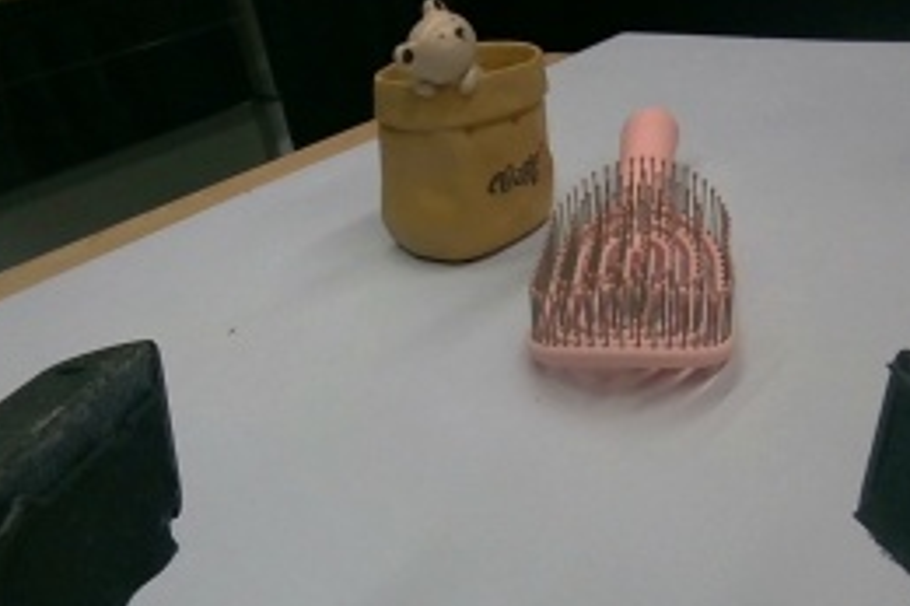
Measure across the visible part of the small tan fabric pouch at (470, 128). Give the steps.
Actual size ~ 7.3 cm
Edge pixels: (380, 133), (544, 124)
Apparent size = sqrt((544 - 380)**2 + (133 - 124)**2) = 164 px
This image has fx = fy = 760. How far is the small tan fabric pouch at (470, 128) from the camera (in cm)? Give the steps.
Distance from the camera = focal length * actual size / apparent size = 760 * 7.3 / 164 = 33.8 cm
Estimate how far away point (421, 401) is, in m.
0.269
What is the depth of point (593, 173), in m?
0.423
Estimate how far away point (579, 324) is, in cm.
25.8
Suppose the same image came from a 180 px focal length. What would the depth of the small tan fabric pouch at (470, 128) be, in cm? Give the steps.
Distance from the camera = focal length * actual size / apparent size = 180 * 7.3 / 164 = 8.0 cm
